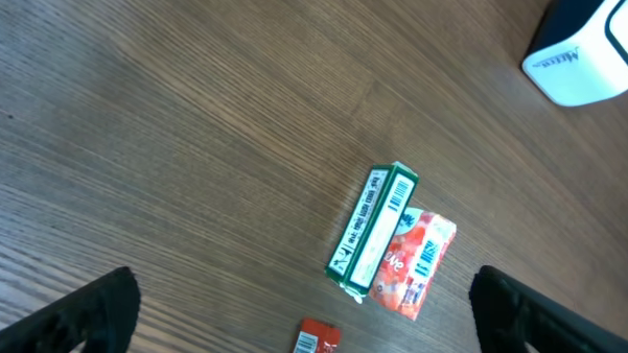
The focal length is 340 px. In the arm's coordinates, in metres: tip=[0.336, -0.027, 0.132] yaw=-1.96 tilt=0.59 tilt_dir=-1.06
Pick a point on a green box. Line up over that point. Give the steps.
Green box: pixel (391, 184)
Where the gripper would land: (221, 213)
Offset right in the picture ≈ 0.115 m
Offset up in the picture ≈ 0.021 m
Picture right, in the arm's axes = (cos(yaw), sin(yaw)) = (cos(-1.96), sin(-1.96)) = (-0.379, -0.925)
Picture up, in the arm's axes = (-sin(yaw), cos(yaw)) = (0.925, -0.379)
Move = offset right × picture right + offset up × picture up = 0.115 × (-0.379, -0.925) + 0.021 × (0.925, -0.379) = (-0.024, -0.114) m
New position = tip + move = (0.336, -0.027) + (-0.024, -0.114) = (0.312, -0.141) m
Length of the move = √((-0.024)² + (-0.114)²) = 0.116 m
Lined up already (within 0.02 m)? 0.116 ≥ 0.02, so no
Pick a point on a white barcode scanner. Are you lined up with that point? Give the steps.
White barcode scanner: pixel (581, 64)
Where the gripper would land: (221, 213)
Offset right in the picture ≈ 0.315 m
Offset up in the picture ≈ 0.129 m
Picture right, in the arm's axes = (cos(yaw), sin(yaw)) = (cos(-1.96), sin(-1.96)) = (-0.379, -0.925)
Picture up, in the arm's axes = (-sin(yaw), cos(yaw)) = (0.925, -0.379)
Move = offset right × picture right + offset up × picture up = 0.315 × (-0.379, -0.925) + 0.129 × (0.925, -0.379) = (0.000, -0.340) m
New position = tip + move = (0.336, -0.027) + (0.000, -0.340) = (0.336, -0.367) m
Length of the move = √(0.000² + (-0.340)²) = 0.340 m
Lined up (within 0.02 m)? 0.340 ≥ 0.02, so no
